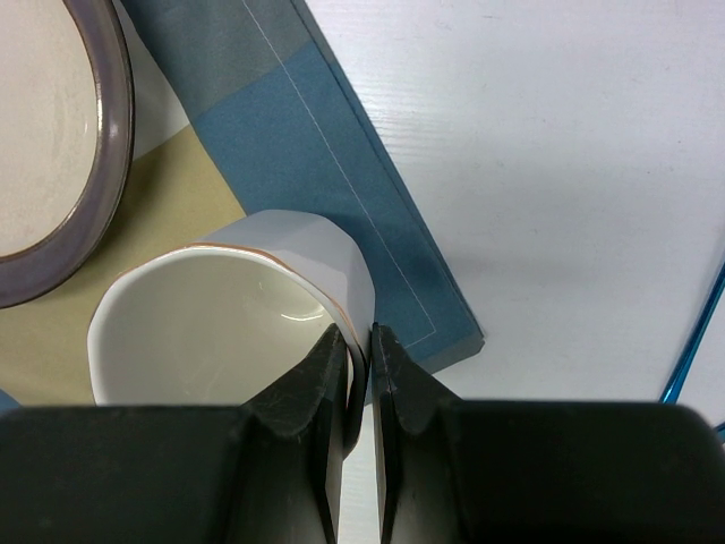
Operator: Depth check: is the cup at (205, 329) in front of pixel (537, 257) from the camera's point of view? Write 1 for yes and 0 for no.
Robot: 1
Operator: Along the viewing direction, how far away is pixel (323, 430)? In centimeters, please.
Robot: 8.2 cm.
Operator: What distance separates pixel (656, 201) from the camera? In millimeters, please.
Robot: 229 mm.
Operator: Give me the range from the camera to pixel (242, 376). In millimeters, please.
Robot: 182 mm.
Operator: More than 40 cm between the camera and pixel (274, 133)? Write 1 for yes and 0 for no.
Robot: 0
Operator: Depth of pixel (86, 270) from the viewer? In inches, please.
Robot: 10.1 in.
